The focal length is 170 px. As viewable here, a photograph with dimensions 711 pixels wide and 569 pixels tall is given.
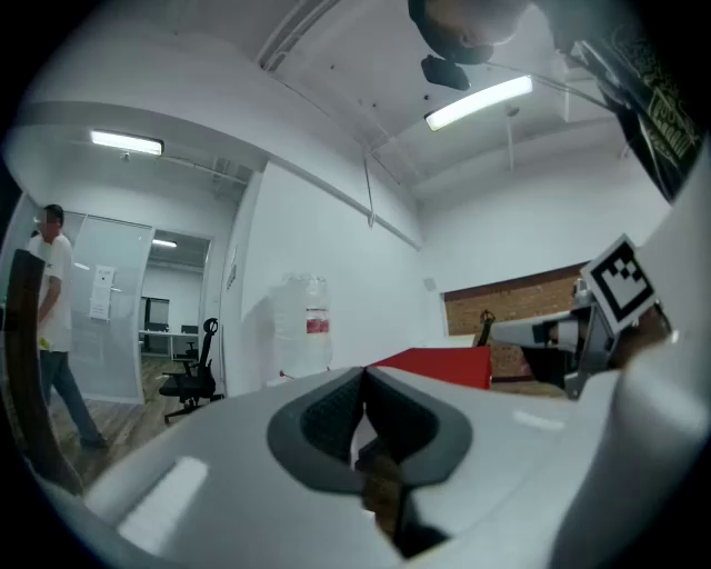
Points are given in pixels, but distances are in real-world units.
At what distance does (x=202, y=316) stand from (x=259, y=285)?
5.800ft

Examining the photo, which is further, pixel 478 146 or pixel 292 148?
pixel 478 146

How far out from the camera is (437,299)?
85.79 inches

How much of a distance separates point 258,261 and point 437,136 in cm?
223.7

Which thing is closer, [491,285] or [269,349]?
[269,349]

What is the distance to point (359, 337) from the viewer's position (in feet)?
3.79

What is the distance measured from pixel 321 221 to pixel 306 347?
0.82 m

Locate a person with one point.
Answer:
(50,323)

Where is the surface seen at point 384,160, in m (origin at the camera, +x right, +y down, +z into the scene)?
(0.345, -1.586, 1.843)

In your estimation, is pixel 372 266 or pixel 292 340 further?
pixel 372 266

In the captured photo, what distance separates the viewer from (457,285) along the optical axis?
2027 millimetres

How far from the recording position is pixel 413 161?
183.2 cm

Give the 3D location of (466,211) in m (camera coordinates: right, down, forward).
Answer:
(1.499, -1.013, 1.986)

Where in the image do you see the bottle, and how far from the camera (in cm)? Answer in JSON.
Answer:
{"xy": [304, 323], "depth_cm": 59.9}

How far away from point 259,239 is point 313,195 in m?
0.54

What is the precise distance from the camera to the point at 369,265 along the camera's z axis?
4.549 feet

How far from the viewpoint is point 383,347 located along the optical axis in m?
1.34

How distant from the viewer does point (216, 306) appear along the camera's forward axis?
1.78m

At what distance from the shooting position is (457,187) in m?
2.08
